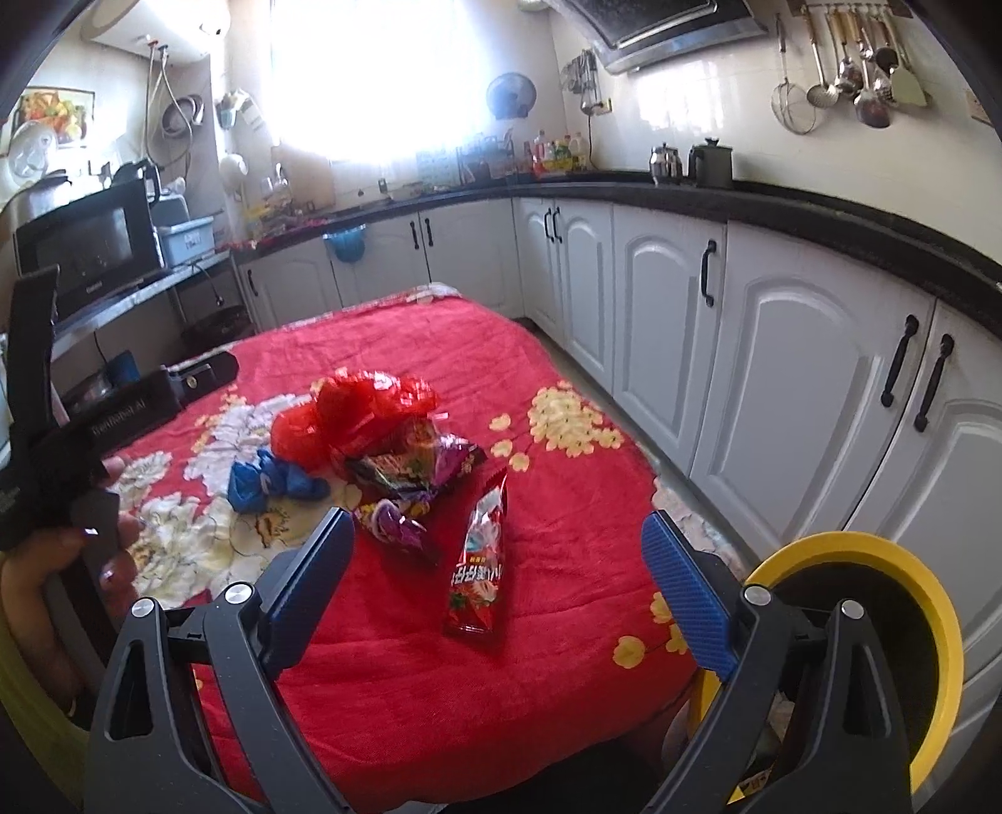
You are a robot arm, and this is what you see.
The knotted blue bag at pixel 270,483 doesn't move. Which way, right or left, does the red snack packet need to travel in the image to reach it? left
Is the purple wrapper farther from or closer to the camera than the crumpled red plastic bag at pixel 351,414? State which. closer
From where the camera sits, is the red snack packet farther or closer than the crumpled red plastic bag at pixel 351,414? closer
is a 4cm opening between the fingers too small for the red snack packet? Answer yes or no. No
If the robot picked up the red snack packet and carried it over to the crumpled red plastic bag at pixel 351,414, would it move up or down in the image? up
